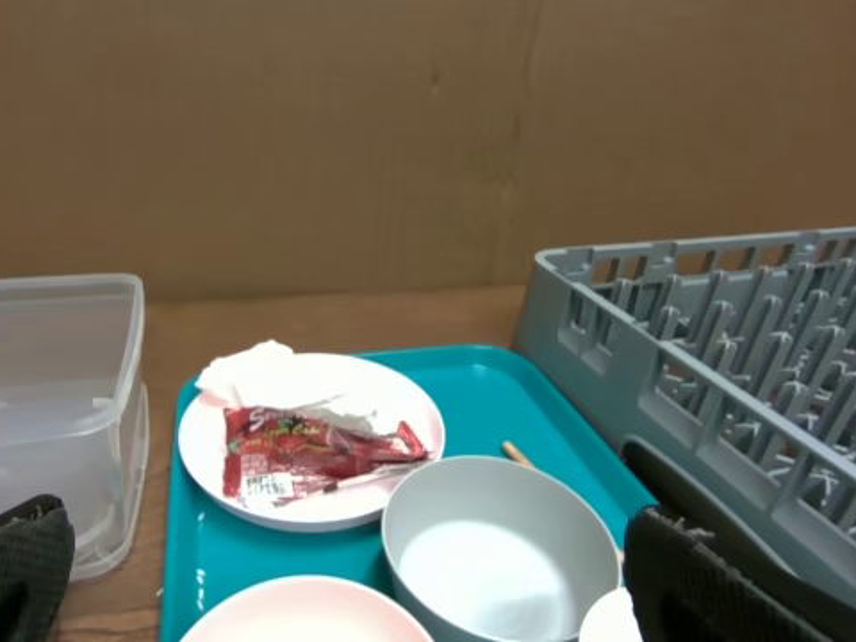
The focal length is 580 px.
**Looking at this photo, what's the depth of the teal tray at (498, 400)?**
Approximately 483 mm.

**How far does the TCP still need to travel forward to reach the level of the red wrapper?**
Around 226 mm to go.

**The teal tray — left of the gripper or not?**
No.

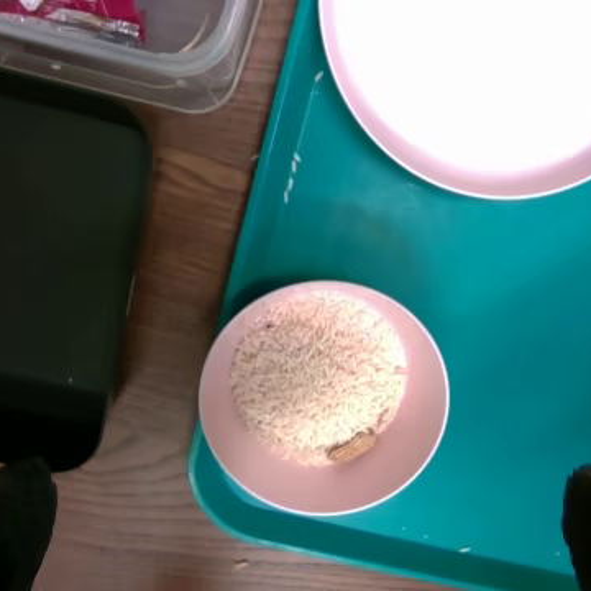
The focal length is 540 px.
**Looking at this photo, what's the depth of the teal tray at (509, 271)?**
Approximately 293 mm.

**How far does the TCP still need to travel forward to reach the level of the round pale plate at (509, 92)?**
Around 221 mm to go.

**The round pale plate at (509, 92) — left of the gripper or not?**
No.

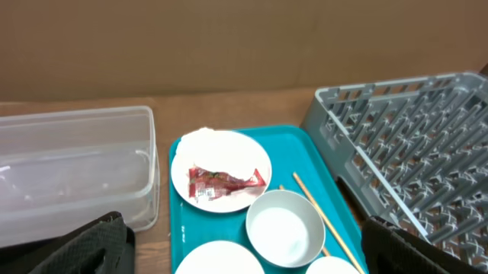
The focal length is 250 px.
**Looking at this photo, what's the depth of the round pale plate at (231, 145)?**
Approximately 501 mm.

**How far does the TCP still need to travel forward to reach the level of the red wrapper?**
Around 285 mm to go.

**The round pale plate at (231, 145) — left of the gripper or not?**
Yes.

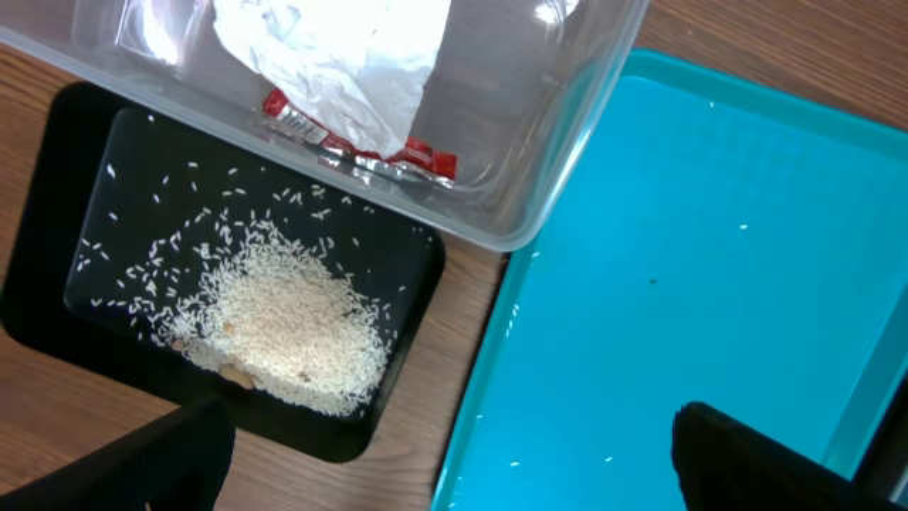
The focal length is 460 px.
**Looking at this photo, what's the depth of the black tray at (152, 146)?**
Approximately 328 mm.

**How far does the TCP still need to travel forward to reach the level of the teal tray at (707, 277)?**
Around 228 mm to go.

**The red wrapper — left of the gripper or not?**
Yes.

